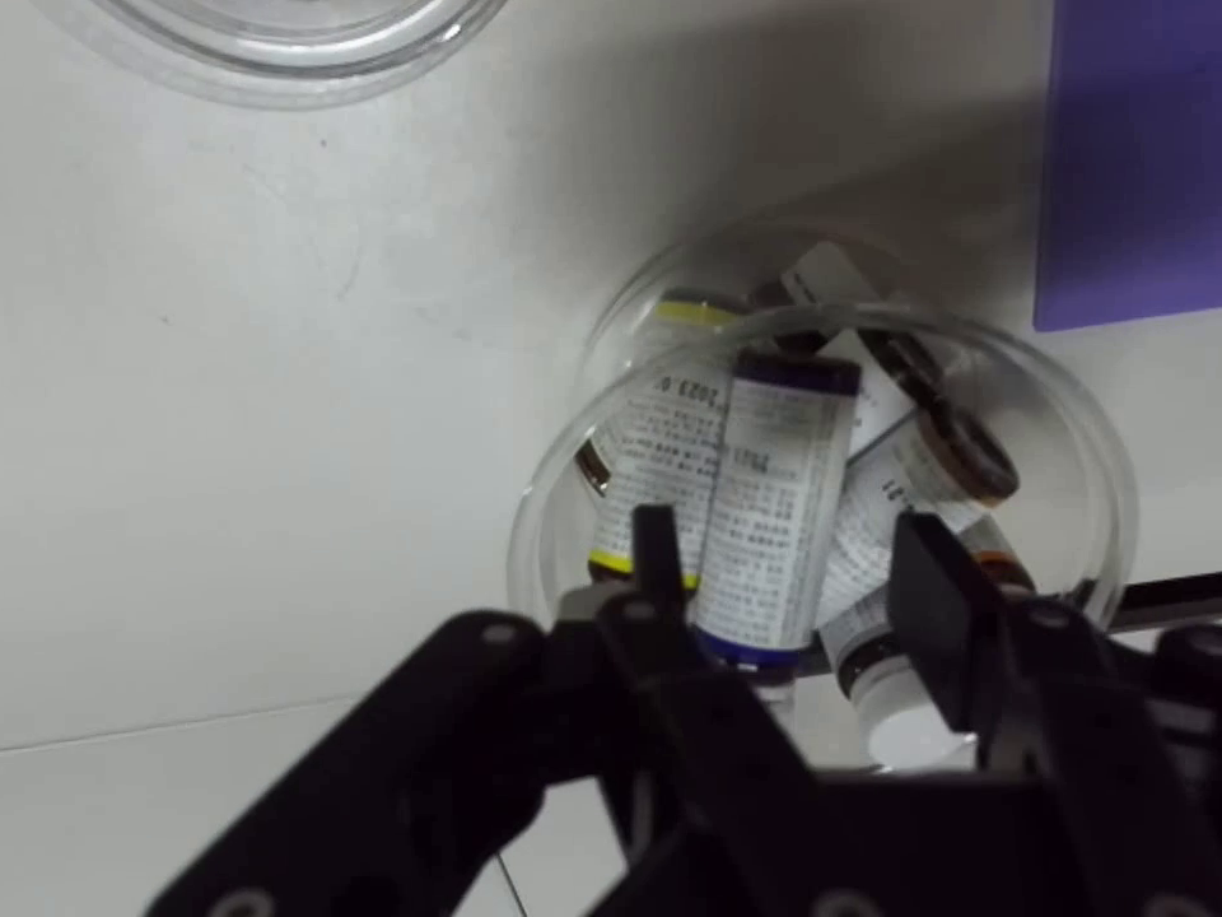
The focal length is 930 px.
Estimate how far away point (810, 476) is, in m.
0.183
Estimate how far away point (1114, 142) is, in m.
0.203
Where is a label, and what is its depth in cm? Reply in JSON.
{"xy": [787, 431], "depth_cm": 18.1}
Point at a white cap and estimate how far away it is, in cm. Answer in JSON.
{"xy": [912, 743], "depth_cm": 19.0}
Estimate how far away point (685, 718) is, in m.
0.095
